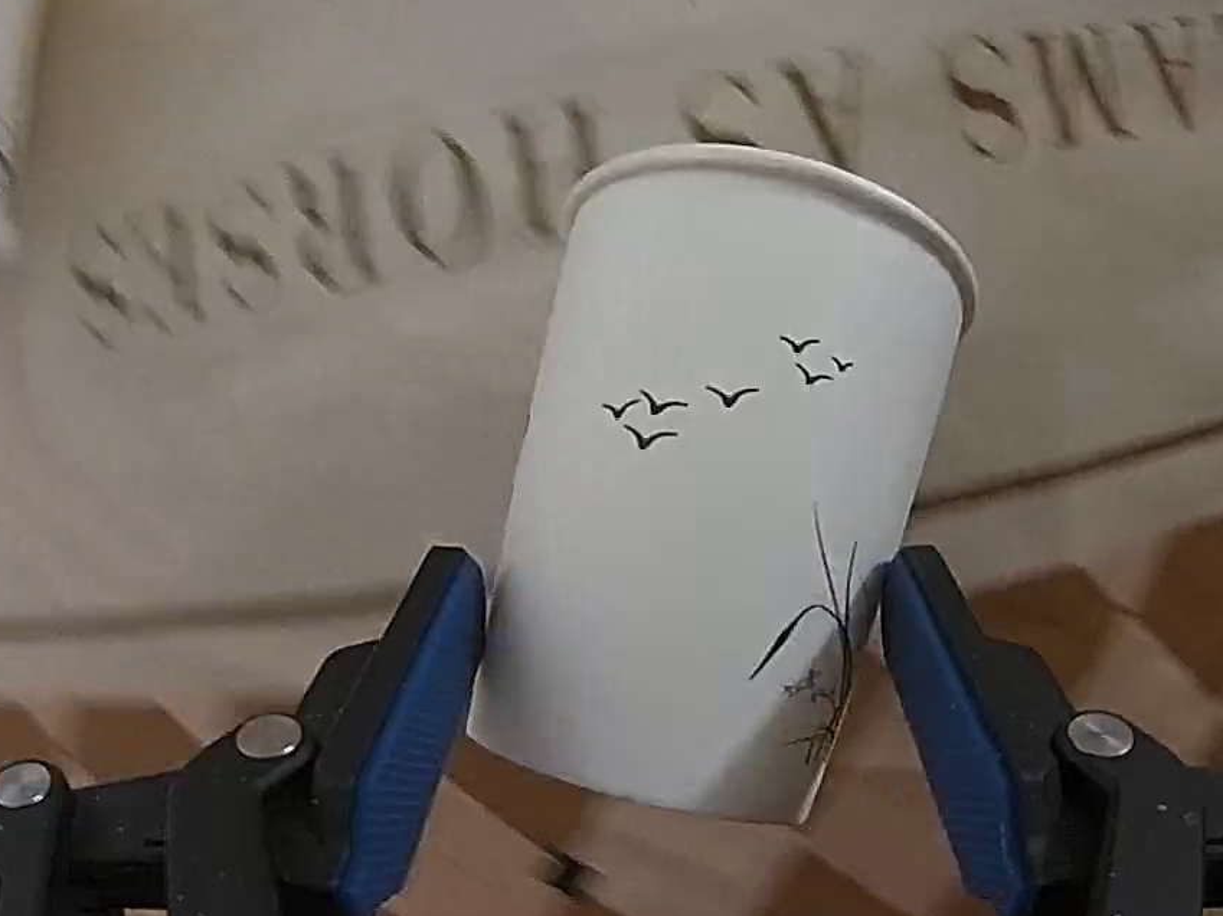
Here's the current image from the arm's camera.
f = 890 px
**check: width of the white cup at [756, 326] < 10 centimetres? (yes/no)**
yes

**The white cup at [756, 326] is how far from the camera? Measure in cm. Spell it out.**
ten centimetres

